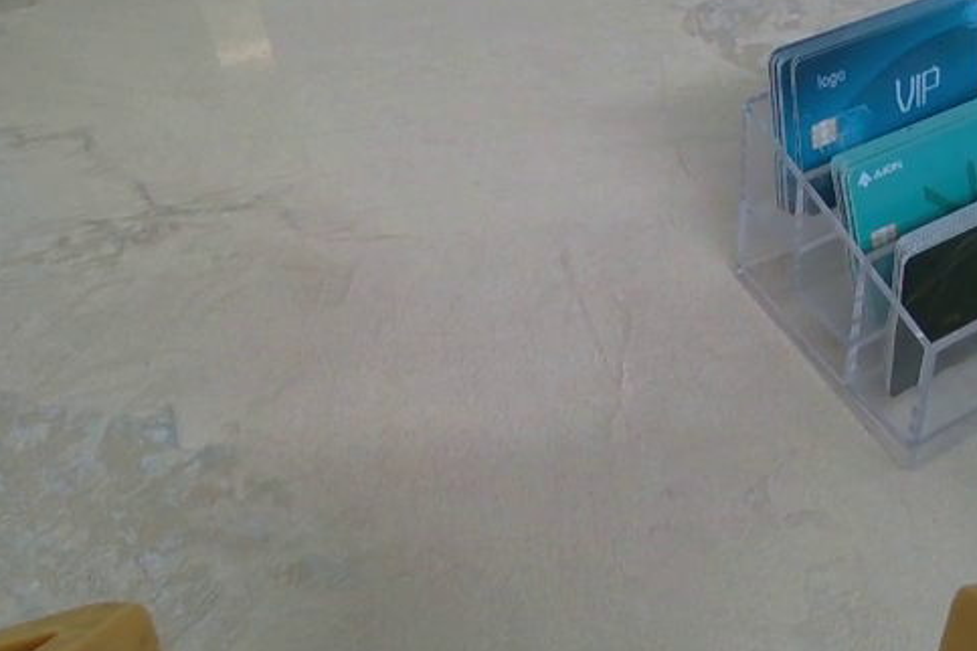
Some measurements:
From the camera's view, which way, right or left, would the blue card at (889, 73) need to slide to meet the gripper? left
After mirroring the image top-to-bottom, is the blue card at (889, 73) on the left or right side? right
